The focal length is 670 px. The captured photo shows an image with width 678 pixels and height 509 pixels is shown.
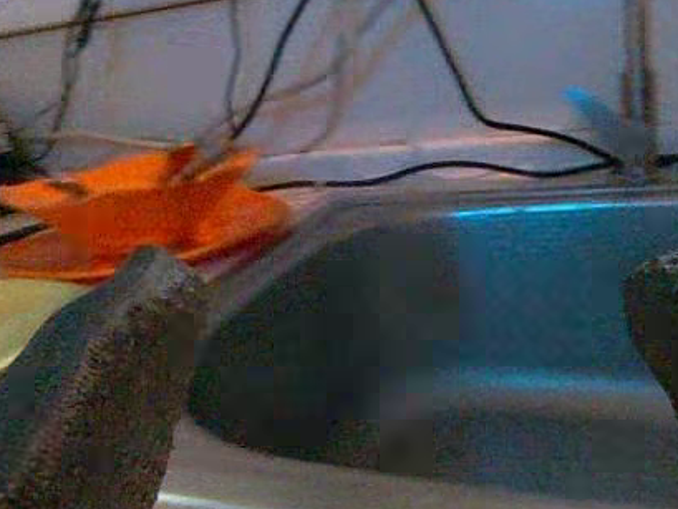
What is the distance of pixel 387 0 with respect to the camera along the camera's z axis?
21.78 inches

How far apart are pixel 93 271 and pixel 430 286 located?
0.810 ft

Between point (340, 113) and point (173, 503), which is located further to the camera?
point (340, 113)

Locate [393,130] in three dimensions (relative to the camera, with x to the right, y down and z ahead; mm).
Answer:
(51, -114, 605)

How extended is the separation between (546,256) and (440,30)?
0.685 ft

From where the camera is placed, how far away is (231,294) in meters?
0.398

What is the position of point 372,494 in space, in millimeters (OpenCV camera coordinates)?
(9, 66, 184)

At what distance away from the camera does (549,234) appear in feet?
1.630

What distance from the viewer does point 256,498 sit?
0.190 meters

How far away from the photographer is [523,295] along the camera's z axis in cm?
51.4

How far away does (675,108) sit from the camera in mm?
519

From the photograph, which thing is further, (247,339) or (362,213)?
(362,213)

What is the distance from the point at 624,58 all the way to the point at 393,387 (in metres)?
0.317

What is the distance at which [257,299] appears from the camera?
40.4 centimetres

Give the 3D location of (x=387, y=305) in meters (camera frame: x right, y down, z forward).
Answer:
(0.037, 0.040, 0.514)

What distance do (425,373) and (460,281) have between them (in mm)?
80

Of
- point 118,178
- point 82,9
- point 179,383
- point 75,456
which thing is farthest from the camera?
point 82,9

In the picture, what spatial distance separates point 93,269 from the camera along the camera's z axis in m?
0.468

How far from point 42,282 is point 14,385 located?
361 millimetres

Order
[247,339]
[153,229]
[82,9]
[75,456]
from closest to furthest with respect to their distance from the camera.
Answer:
[75,456] < [247,339] < [153,229] < [82,9]

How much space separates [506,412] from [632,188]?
197 millimetres

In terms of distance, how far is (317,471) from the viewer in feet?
0.657

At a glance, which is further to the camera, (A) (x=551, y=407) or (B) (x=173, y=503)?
(A) (x=551, y=407)
